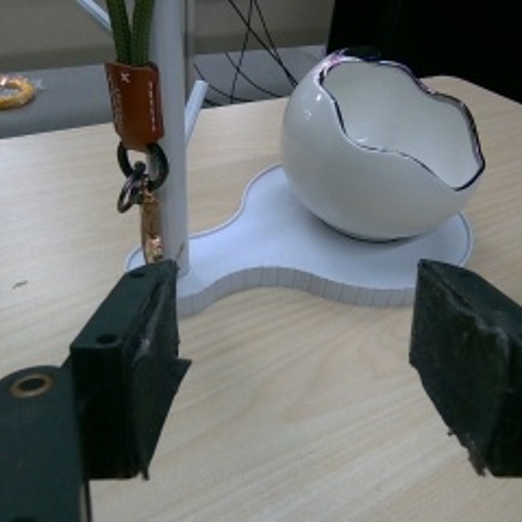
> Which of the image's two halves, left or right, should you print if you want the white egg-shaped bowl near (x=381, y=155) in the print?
Right
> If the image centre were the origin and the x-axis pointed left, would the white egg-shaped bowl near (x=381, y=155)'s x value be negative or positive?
Negative
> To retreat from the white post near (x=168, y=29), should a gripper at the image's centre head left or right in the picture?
Right
